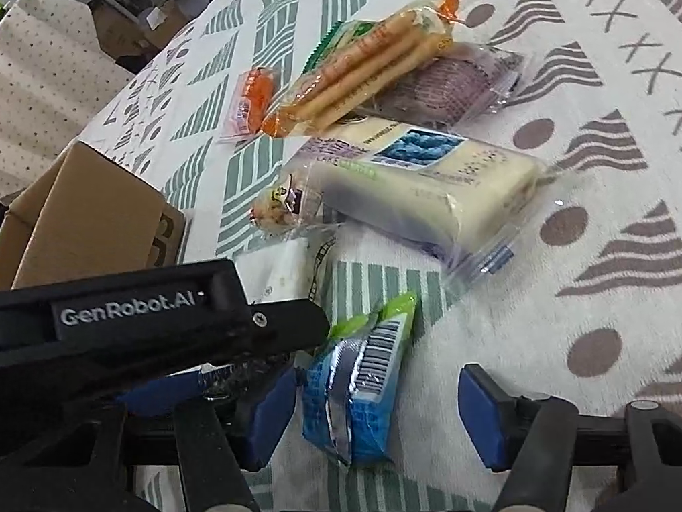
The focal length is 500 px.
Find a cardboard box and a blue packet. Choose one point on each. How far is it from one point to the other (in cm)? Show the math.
Cardboard box: pixel (88, 218), depth ≈ 25.4 cm
Blue packet: pixel (349, 393), depth ≈ 15.7 cm
Offset across the image ≈ 17.0 cm
Depth offset = 25.4 - 15.7 = 9.7 cm
Straight-line distance = sqrt(offset across the image^2 + depth offset^2) = sqrt(17.0^2 + 9.7^2) = 19.6 cm
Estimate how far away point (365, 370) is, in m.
0.158
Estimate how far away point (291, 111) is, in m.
0.221
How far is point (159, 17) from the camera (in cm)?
185.7
